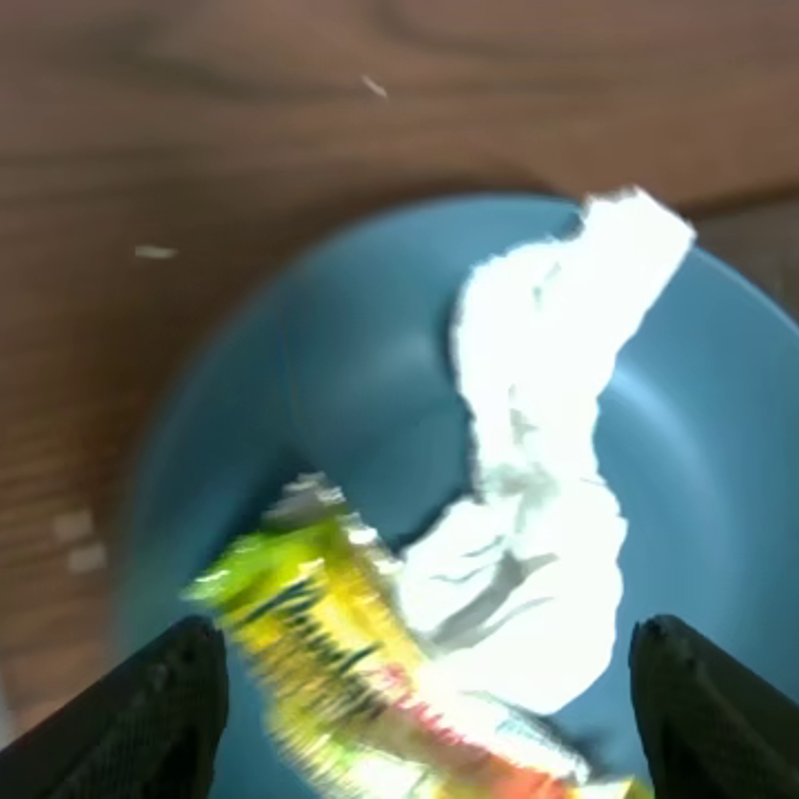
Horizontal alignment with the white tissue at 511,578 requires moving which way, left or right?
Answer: Right
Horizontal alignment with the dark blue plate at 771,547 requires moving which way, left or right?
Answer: Right
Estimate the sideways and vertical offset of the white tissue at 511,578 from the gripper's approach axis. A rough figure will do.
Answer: 2 cm to the right and 6 cm down
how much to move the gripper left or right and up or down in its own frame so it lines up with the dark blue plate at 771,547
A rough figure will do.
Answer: 10 cm to the right and 6 cm down
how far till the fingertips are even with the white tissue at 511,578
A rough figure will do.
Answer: About 9 cm
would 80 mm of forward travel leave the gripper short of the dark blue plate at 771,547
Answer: Yes
